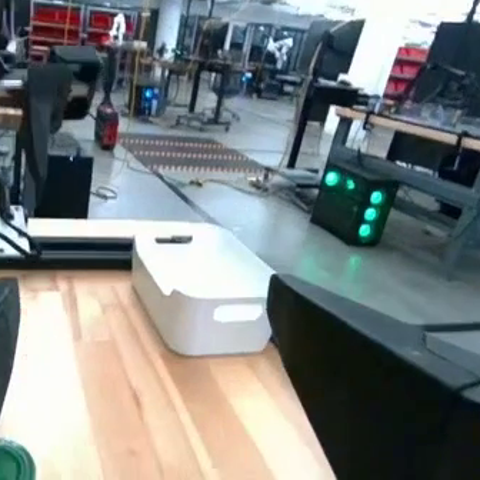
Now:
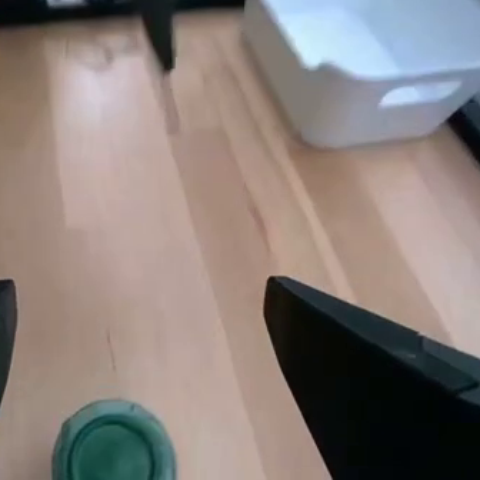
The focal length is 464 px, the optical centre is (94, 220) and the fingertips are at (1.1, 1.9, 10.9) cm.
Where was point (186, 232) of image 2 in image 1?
[79, 406]
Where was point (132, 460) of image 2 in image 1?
[5, 472]
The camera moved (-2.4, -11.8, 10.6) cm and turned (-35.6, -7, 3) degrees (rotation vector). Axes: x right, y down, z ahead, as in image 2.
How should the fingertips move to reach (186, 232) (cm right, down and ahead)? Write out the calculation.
Same point in image 1: (79, 406)
Lens distortion: small
Corrected for the turn = (79, 406) rotated by (35.6, 7, -3) degrees = (139, 105)
Parallax in y = 105 − 232 = -127 px
Pixels from centre = 105 − 220 = -115 px
Depth = (focal length × move down − pixels from centre × move ahead) ÷ parallax = (464 × (-11.8) − (-115) × 10.6) ÷ (-127) = (-5475.2 − (-1219)) ÷ (-127) = -4256.2 ÷ (-127) = 33.5 cm
Right of the camera = (x − centre x) × depth ÷ focal length = (186 − 94) × 33.5 ÷ 464 = 6.6 cm
Down from the camera = (y − centre y) × depth ÷ focal length = (232 − 220) × 33.5 ÷ 464 = 0.9 cm
From the fingertips = (right, down, depth) − fingertips = (6.6, 0.9, 33.5) − (1.1, 1.9, 10.9) = (5.5, -1.0, 22.6) cm
Would closing now pinch that exact spot? no
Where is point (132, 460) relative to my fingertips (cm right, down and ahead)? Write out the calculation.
Same point in image 1: (5, 472)
Lens distortion: small
Corrected for the turn = (5, 472) rotated by (35.6, 7, -3) degrees = (76, 163)
Parallax in y = 163 − 460 = -297 px
Pixels from centre = 163 − 220 = -57 px
Depth = (focal length × move down − pixels from centre × move ahead) ÷ parallax = (464 × (-11.8) − (-57) × 10.6) ÷ (-297) = (-5475.2 − (-604.2)) ÷ (-297) = -4871 ÷ (-297) = 16.4 cm
Right of the camera = (x − centre x) × depth ÷ focal length = (132 − 94) × 16.4 ÷ 464 = 1.3 cm
Down from the camera = (y − centre y) × depth ÷ focal length = (460 − 220) × 16.4 ÷ 464 = 8.5 cm
From the fingertips = (right, down, depth) − fingertips = (1.3, 8.5, 16.4) − (1.1, 1.9, 10.9) = (0.2, 6.6, 5.5) cm
Would closing now pinch that exact spot? no
